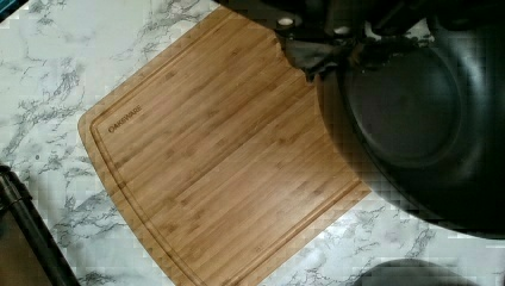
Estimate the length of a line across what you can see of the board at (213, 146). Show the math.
Actual size ≈ 29.8 cm
Edges: (147, 63), (296, 251)
Apparent size = √((296 - 147)² + (251 - 63)²) = 240 px
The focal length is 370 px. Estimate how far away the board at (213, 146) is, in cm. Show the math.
Distance = focal length × actual size / apparent size = 370 × 29.8 / 240 = 45.9 cm
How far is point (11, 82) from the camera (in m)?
0.512
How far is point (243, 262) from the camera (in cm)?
42.7
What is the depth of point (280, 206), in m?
0.432
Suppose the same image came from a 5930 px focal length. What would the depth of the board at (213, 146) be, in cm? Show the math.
Distance = focal length × actual size / apparent size = 5930 × 29.8 / 240 = 736.3 cm
